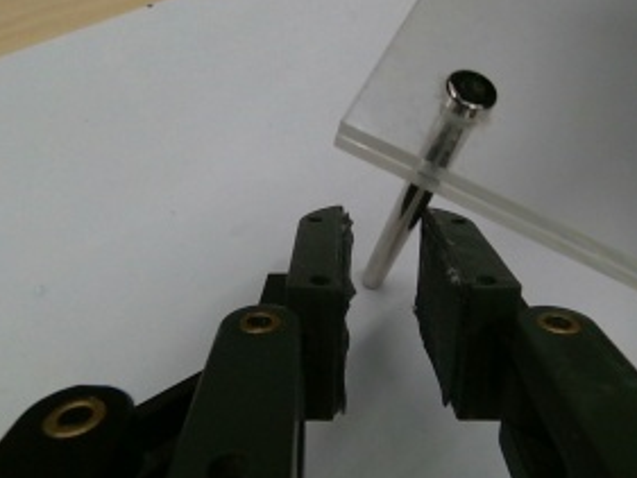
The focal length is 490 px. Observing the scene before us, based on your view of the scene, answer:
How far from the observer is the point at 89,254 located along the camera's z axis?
140 mm

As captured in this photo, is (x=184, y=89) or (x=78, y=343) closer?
(x=78, y=343)

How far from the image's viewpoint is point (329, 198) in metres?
0.149

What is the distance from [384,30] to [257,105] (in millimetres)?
65

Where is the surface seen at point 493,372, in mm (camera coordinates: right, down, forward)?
(28, 22, 78)

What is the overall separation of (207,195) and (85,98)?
6.7 cm

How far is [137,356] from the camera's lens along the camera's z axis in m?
0.123

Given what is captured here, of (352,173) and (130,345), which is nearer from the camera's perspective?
(130,345)

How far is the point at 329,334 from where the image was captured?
7.8cm

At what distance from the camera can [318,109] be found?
6.79 inches

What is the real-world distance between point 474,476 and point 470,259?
0.174ft

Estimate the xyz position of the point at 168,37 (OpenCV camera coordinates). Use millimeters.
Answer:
(-58, -79, 199)

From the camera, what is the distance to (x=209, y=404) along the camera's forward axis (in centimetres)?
5.8

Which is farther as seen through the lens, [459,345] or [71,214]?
[71,214]

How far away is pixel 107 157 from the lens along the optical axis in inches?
6.38

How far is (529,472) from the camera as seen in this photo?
69 mm
